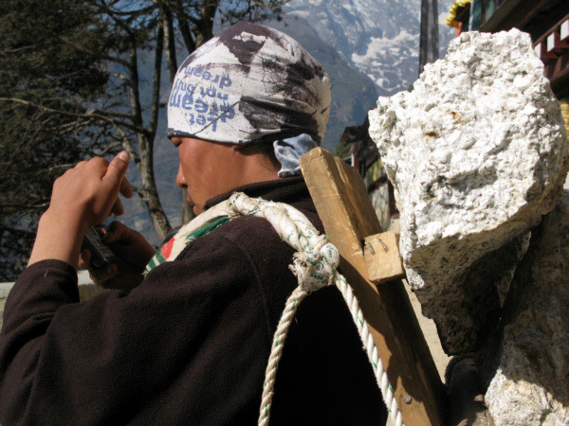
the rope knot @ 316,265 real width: 6 cm
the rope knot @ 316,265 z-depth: 79 cm
